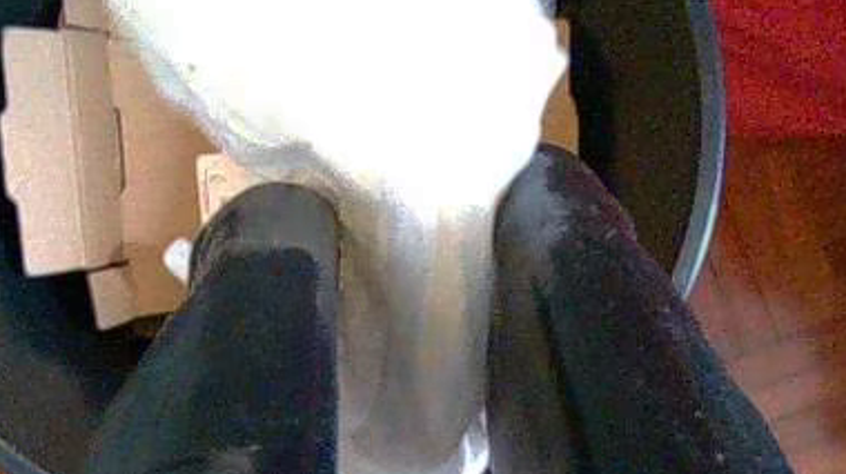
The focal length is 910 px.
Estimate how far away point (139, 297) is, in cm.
42.1
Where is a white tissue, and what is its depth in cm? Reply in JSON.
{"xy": [355, 34], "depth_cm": 8.3}
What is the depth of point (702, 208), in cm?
30.9
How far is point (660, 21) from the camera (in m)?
0.32
